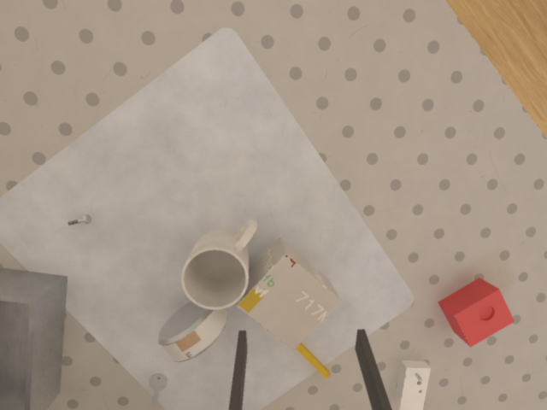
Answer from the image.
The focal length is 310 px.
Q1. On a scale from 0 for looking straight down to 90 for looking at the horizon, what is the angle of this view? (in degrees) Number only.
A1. 12

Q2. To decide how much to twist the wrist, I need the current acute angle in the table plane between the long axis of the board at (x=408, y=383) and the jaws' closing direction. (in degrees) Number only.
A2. 85

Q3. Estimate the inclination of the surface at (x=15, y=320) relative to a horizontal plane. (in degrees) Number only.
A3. 0

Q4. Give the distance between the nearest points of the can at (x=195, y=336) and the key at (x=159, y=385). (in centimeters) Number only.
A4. 7.8

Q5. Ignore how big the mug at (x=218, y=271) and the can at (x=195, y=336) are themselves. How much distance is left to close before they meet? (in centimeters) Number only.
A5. 0.7

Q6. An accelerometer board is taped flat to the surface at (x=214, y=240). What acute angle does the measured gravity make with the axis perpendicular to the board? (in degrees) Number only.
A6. 90

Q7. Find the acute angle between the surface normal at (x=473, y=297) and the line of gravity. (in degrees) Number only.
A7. 90

